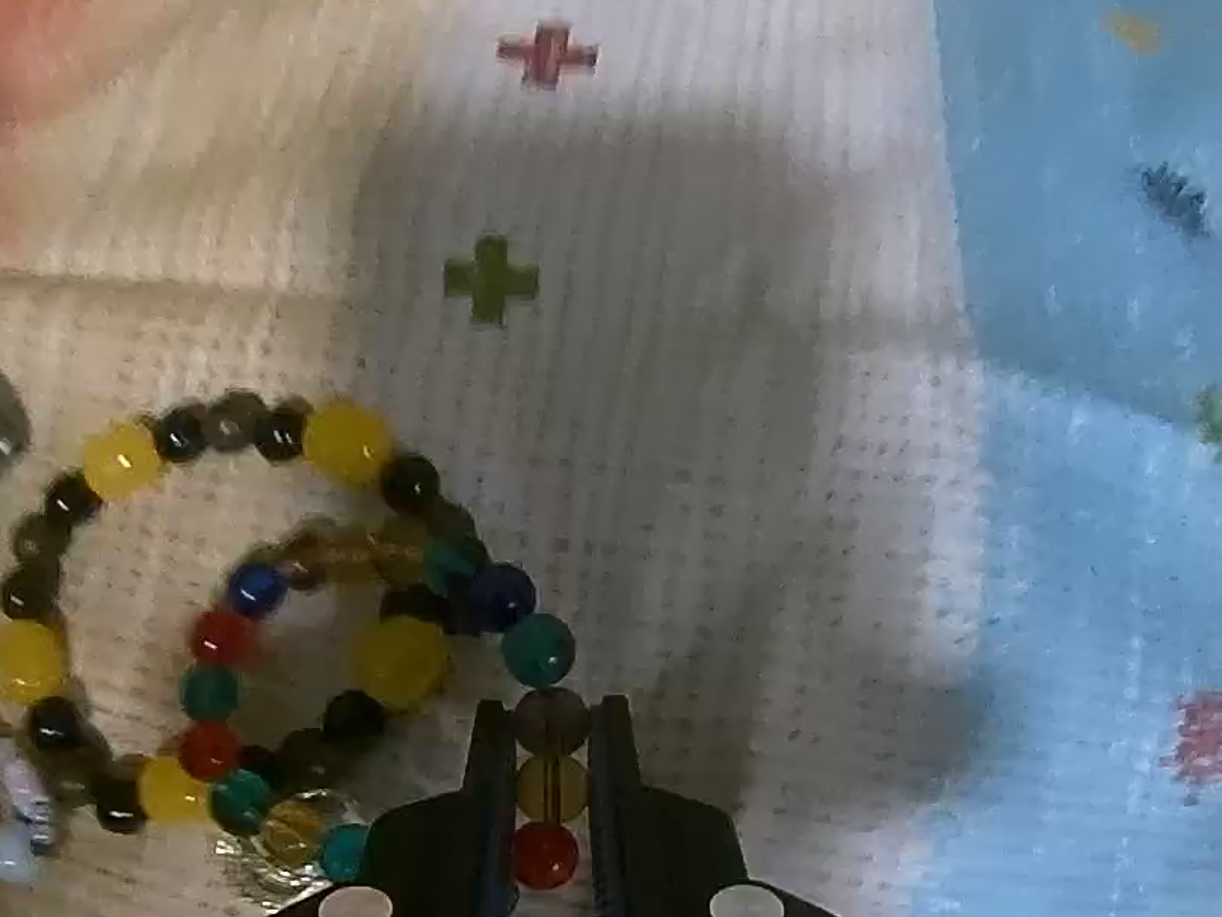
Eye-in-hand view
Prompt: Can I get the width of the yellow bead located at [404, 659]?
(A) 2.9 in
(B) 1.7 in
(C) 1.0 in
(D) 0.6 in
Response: D

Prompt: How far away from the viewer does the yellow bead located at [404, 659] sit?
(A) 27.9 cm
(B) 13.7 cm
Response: B

